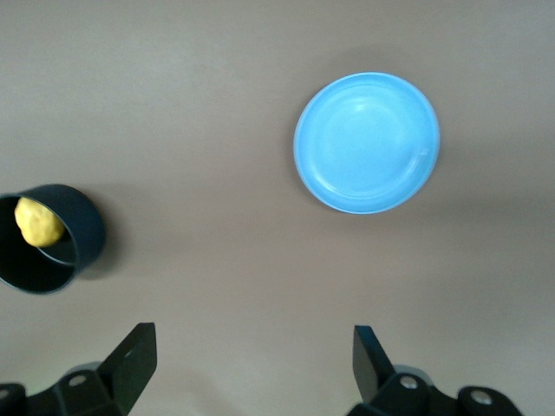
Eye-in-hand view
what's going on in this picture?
a light-blue plate and a dark cup-like container with a lumpy yellow thing at its opening are on a plain greyish surface, with two black gripper fingers poking in at the bottom.
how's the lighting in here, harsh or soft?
it's pretty soft, with only faint, blurry shadows.
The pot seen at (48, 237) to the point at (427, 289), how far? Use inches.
24.9
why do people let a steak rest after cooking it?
resting helps the meat hold on to more of its juices when you cut it.
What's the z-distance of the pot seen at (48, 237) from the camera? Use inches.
21.6
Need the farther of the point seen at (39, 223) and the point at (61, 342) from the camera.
point at (61, 342)
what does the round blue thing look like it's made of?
it looks like smooth, slightly shiny plastic.
